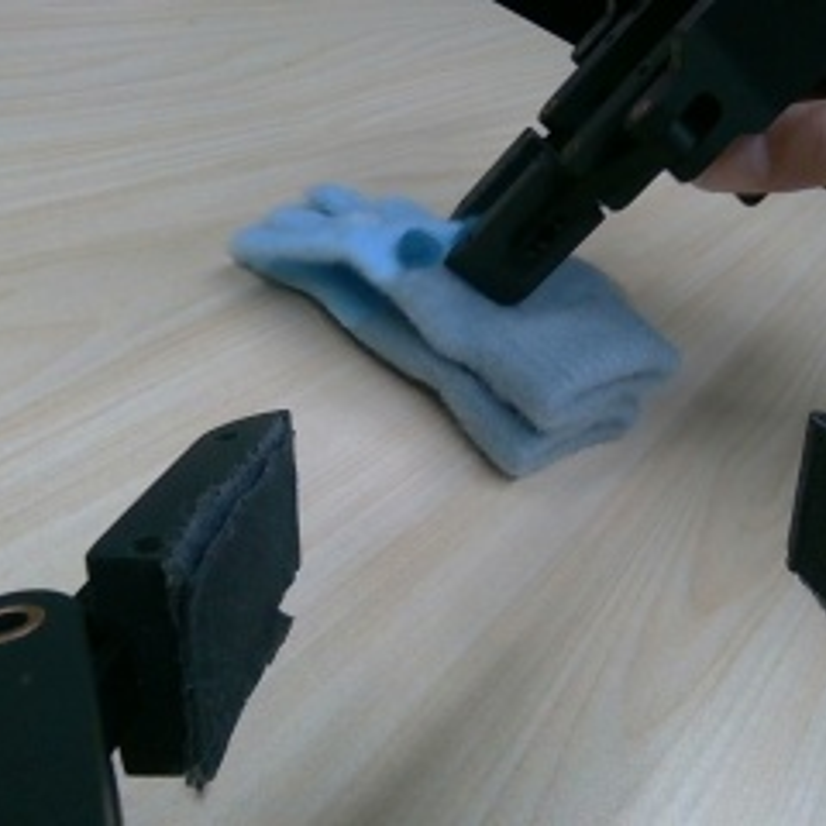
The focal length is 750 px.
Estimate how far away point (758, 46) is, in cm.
14.6
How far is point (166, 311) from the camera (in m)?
0.210
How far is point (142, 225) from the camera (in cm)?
23.3
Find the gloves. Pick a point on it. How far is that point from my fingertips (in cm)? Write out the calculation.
Where the fingertips would meet: at (545, 463), depth ≈ 11.4 cm
Gloves: at (528, 356), depth ≈ 19.5 cm
Ahead = object depth - fingertip depth = 19.5 - 11.4 = 8.1 cm
Right of the fingertips ≈ 0.2 cm
Down from the fingertips ≈ -2.2 cm
Distance = √(ahead² + right² + down²) = √(8.1² + 0.2² + (-2.2)²) = 8.4 cm
